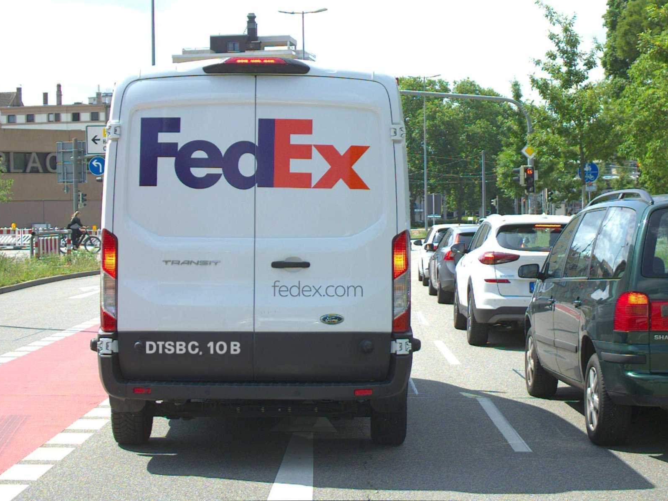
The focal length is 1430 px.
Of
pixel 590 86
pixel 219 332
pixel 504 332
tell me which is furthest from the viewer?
pixel 590 86

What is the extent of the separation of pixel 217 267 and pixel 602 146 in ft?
78.0

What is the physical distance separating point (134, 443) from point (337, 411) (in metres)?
1.35

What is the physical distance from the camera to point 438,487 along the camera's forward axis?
843cm

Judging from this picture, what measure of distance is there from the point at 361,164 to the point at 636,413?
2.57 m

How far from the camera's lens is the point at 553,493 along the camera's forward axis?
830 cm

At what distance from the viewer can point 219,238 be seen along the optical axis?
342 inches

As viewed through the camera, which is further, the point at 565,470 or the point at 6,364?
the point at 6,364

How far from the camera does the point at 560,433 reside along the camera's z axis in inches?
418

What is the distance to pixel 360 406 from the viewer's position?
864 centimetres

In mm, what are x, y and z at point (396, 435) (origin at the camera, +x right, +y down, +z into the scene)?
(416, 1217, 9464)

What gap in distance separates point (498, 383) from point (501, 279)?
3581 mm

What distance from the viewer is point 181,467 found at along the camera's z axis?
9112 mm

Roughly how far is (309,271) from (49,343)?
32.5 feet

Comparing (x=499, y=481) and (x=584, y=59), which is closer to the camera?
(x=499, y=481)

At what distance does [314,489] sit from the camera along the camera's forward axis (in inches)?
329

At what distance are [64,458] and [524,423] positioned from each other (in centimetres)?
373

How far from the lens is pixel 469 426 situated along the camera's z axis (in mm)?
10927

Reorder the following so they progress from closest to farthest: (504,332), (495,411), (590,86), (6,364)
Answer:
(495,411) → (6,364) → (504,332) → (590,86)

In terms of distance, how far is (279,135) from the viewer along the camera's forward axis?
873 centimetres

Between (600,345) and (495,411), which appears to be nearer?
(600,345)

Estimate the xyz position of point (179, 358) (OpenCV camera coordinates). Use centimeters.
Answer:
(-94, 65, 868)

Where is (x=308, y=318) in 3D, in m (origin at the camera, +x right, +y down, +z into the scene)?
(-0.15, 0.41, 8.61)
